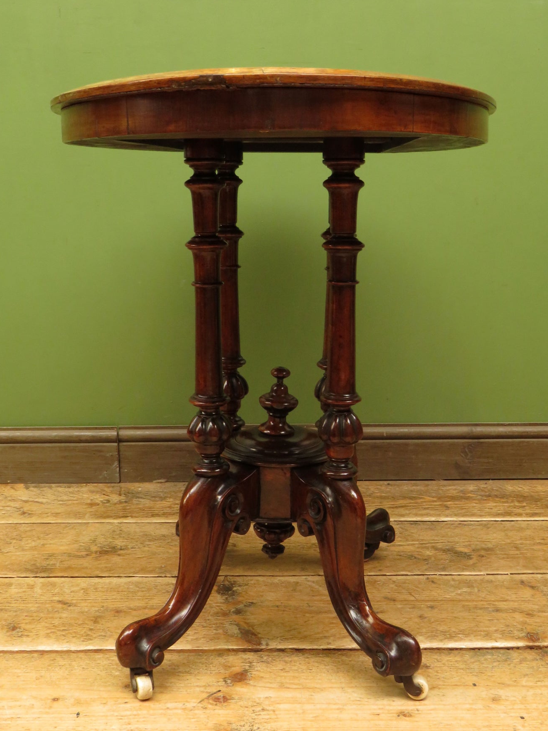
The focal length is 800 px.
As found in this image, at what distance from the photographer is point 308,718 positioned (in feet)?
3.33

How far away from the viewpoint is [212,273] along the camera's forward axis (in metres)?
1.11

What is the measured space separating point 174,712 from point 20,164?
4.15 feet

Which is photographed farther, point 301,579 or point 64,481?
point 64,481

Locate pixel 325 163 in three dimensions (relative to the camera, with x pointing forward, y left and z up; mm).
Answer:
(1079, -70, 272)

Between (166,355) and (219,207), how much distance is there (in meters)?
0.51

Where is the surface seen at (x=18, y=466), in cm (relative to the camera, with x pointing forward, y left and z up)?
(189, 61, -24)

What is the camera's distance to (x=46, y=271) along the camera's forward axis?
6.04 ft

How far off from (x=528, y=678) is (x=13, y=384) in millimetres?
1300

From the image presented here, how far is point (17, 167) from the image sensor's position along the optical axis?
71.0 inches

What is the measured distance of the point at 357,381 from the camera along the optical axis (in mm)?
1890

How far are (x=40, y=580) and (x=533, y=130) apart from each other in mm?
1402

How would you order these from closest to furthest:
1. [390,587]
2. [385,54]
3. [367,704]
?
[367,704] → [390,587] → [385,54]

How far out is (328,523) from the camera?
1.14m

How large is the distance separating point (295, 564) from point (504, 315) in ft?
2.62

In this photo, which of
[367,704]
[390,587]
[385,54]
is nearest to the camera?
[367,704]

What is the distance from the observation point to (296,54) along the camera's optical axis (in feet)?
5.72

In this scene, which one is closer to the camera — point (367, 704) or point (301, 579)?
point (367, 704)

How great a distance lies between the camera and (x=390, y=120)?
941 millimetres

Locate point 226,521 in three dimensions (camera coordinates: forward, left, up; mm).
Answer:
(1176, 71, -230)

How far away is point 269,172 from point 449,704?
1.18 meters

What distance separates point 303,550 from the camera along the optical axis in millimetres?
1553
